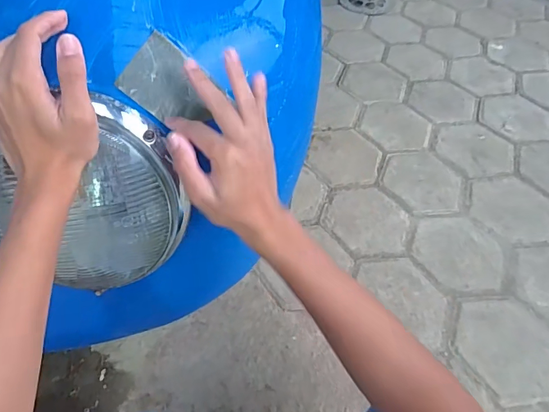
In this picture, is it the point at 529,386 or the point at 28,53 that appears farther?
the point at 529,386

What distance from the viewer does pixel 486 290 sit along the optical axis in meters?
0.943

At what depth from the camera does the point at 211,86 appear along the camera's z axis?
1.143ft

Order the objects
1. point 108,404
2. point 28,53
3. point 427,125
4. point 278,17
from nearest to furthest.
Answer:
point 28,53 < point 278,17 < point 108,404 < point 427,125

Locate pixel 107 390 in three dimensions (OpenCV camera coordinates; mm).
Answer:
(-334, 360, 791)

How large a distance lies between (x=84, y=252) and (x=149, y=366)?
1.611 ft

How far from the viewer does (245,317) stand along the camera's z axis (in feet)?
2.833

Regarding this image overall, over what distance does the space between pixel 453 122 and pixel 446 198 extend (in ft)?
1.031

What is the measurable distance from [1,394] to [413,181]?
1034 millimetres

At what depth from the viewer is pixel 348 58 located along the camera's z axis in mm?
1392

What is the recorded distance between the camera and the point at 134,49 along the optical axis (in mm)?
362

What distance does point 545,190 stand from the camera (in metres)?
1.122

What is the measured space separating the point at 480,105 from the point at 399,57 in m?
0.300

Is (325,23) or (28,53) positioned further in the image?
(325,23)

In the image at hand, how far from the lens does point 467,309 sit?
2.977 feet

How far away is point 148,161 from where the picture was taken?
383mm

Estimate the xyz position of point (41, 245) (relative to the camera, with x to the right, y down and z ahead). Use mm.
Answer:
(-175, 30, 283)

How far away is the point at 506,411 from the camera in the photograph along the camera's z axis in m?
0.815

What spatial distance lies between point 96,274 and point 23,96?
22.1cm

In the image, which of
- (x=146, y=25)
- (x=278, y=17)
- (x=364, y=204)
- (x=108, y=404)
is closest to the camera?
(x=146, y=25)

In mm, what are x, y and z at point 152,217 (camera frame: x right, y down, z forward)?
(-130, 11, 410)

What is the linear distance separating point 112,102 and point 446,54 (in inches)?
54.84
